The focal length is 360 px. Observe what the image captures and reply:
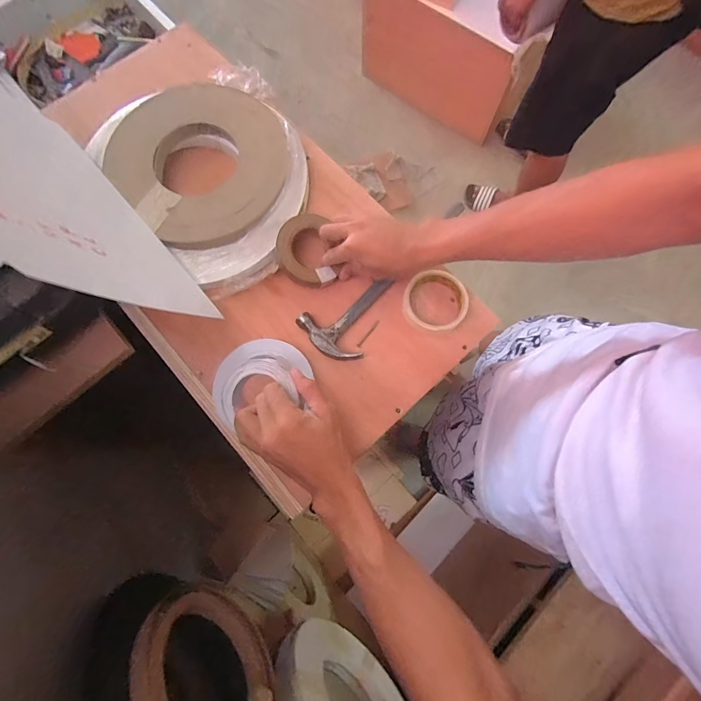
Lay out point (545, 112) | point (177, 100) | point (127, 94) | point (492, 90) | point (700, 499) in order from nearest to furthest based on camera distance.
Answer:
point (700, 499)
point (177, 100)
point (127, 94)
point (545, 112)
point (492, 90)

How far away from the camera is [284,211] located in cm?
52.9

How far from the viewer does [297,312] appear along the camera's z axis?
527 mm

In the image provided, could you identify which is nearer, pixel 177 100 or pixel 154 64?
pixel 177 100

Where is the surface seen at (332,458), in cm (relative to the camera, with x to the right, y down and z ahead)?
(-1.9, 11.1, 37.4)

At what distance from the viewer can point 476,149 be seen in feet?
5.430

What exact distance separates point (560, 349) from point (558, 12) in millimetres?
883

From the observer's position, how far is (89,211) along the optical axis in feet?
1.395

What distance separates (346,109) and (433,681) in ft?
6.790

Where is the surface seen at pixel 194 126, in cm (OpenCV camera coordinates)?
(-23.7, -34.1, 55.0)

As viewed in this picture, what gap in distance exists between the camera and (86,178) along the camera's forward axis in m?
0.502

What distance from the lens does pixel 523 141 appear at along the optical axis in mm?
1109

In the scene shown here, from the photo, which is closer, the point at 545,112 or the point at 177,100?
the point at 177,100

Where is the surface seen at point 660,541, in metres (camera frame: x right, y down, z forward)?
(0.186, 0.114, 0.216)

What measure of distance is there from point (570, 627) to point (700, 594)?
708 millimetres

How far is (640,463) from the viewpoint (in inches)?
10.48

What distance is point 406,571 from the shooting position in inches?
13.57

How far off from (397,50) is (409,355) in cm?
158.6

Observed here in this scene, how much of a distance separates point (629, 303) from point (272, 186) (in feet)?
5.164

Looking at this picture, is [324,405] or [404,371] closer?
[324,405]

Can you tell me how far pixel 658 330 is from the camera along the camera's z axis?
41.5 cm

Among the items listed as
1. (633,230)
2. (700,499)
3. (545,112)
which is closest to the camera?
(700,499)

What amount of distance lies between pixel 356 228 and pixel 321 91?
1770 mm
